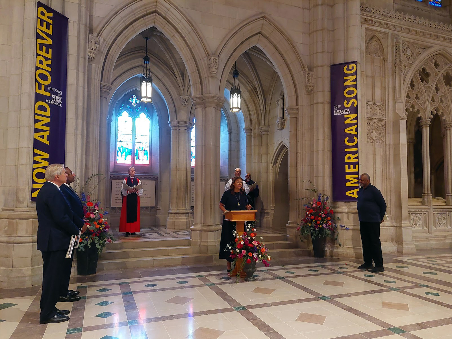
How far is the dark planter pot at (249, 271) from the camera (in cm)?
537.1
